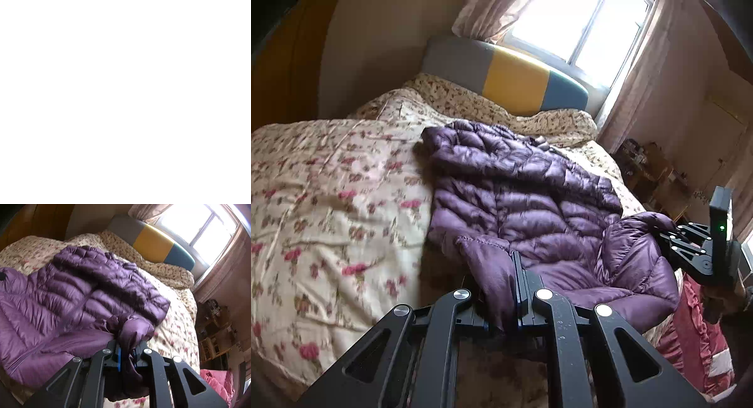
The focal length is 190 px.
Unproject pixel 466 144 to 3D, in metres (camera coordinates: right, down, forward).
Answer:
(-0.072, -0.135, 0.376)

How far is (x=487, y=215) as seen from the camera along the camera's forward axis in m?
0.27

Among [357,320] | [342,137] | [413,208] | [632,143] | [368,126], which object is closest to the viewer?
[357,320]

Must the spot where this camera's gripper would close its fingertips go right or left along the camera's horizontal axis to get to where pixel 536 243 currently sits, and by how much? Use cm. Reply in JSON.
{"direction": "right", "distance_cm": 4.6}

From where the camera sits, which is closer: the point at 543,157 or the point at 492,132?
the point at 543,157

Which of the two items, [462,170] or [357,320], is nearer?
[357,320]

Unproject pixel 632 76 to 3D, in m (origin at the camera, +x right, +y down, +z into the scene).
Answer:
(1.060, -1.089, 1.014)

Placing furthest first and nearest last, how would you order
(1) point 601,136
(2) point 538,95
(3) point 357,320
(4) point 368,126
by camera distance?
(1) point 601,136 > (2) point 538,95 > (4) point 368,126 > (3) point 357,320

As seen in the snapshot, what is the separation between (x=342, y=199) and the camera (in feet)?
0.66

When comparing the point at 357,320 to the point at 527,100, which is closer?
the point at 357,320

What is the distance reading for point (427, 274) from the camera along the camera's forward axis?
7.51 inches

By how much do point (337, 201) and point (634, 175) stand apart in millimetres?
2004

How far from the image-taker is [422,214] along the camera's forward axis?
24.7 centimetres

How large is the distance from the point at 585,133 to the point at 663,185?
45.55 inches

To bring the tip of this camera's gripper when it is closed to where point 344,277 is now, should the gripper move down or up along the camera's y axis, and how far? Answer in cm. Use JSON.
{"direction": "down", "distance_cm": 3.6}

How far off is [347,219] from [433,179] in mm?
158

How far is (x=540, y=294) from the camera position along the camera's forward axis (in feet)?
0.26

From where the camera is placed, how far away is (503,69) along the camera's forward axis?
0.88m

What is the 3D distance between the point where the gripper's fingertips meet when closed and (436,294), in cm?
9.8

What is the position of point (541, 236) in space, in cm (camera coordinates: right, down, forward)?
(5.6, 3.7, 26.8)

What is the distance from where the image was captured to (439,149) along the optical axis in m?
0.32

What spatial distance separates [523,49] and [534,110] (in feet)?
1.83

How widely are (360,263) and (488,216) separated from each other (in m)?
0.18

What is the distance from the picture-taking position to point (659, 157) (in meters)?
1.59

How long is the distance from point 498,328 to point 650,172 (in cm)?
225.9

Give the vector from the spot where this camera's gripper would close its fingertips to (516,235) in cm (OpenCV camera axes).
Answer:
(1.9, -0.1, 12.6)

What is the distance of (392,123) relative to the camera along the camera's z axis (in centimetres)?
37.5
